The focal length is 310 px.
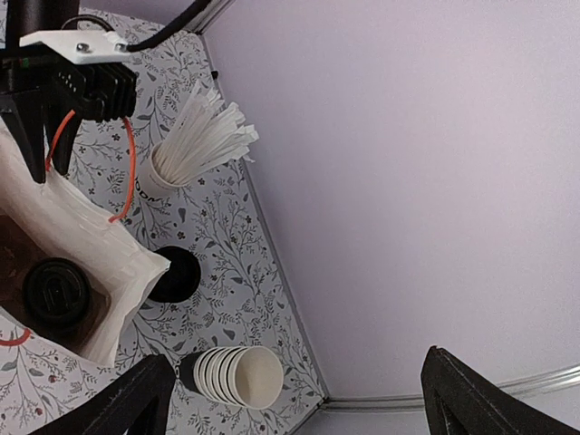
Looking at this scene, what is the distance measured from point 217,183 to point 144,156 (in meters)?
0.185

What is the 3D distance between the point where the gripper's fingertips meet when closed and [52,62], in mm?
218

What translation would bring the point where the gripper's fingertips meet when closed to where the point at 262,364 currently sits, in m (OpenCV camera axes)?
(-0.042, 0.156, 0.304)

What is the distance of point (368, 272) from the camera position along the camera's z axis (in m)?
0.644

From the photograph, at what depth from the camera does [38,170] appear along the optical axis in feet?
0.566

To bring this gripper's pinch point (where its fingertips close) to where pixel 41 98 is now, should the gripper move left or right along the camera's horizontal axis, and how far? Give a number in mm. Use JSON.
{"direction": "left", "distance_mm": 163}

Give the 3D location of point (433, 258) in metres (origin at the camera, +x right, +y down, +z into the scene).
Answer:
(0.278, 0.084, 0.557)

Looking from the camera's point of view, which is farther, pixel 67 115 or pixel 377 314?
pixel 377 314

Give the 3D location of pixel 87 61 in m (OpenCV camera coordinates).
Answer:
(-0.100, -0.075, 0.115)

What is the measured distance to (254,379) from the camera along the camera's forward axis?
38.8 cm

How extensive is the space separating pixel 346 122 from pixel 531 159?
0.382 m

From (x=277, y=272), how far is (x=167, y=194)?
0.346m

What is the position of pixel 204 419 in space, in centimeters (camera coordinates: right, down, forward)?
(-15.8, 36.8, 46.0)

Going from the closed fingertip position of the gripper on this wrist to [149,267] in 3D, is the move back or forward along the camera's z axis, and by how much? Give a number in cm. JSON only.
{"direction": "forward", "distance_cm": 15.6}

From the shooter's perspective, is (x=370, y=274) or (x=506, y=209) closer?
(x=506, y=209)

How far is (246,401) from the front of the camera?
0.352 meters

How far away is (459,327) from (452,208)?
0.243 metres

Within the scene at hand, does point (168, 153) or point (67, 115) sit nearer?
point (67, 115)

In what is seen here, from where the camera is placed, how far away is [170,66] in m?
0.695

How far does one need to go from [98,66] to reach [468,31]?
0.611m

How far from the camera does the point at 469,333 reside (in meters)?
0.521

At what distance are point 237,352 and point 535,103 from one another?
0.629 m

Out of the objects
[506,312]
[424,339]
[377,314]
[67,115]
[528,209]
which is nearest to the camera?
[67,115]

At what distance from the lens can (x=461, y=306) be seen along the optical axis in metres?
0.529

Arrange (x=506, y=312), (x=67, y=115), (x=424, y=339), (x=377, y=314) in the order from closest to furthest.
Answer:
(x=67, y=115)
(x=506, y=312)
(x=424, y=339)
(x=377, y=314)

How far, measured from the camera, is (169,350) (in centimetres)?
47.2

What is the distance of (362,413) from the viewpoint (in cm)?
64.7
